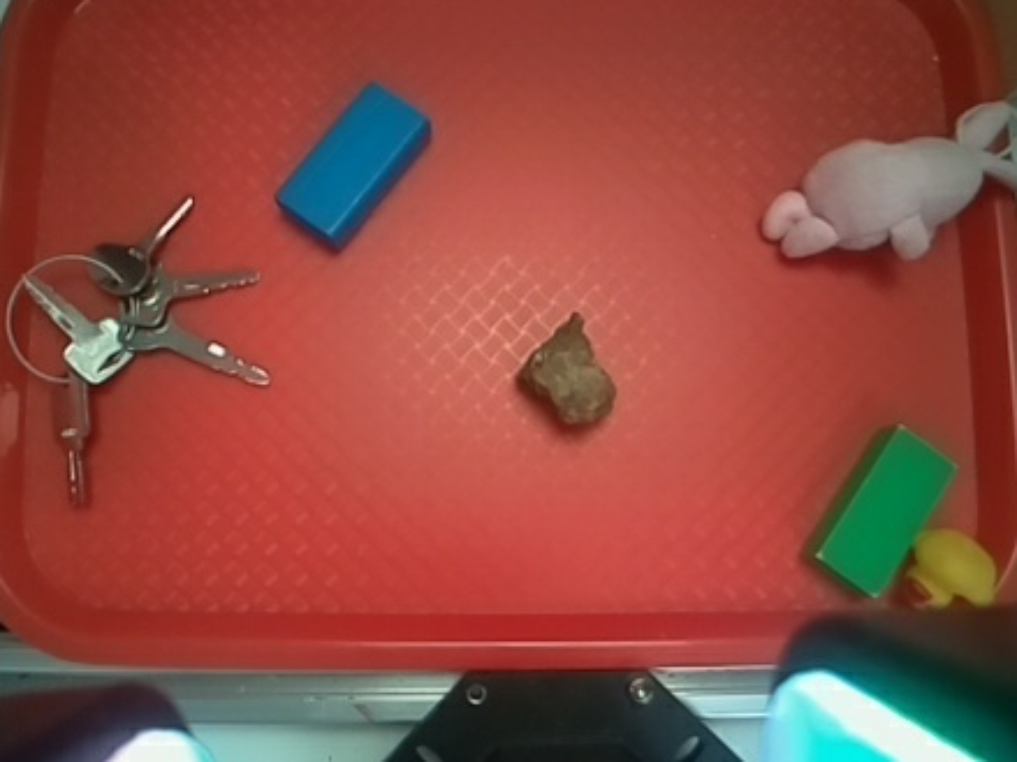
### Please tell me how long the blue block at [353, 165] is.
My estimate is 6.3 centimeters.

### Not the length, the width: how wide is the blue block at [353, 165]?
Somewhere near 3.2 centimeters.

